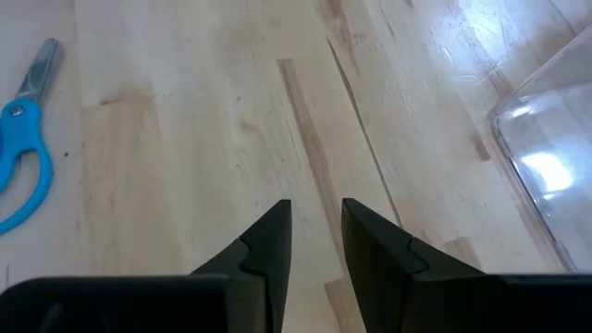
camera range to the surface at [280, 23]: 23.3 cm
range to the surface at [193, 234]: 17.4 cm
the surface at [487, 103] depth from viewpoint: 23.3 cm
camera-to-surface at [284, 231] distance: 8.1 cm
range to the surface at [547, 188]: 21.3 cm
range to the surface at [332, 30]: 23.8 cm
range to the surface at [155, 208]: 17.6 cm
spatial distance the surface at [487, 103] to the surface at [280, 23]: 17.2 cm
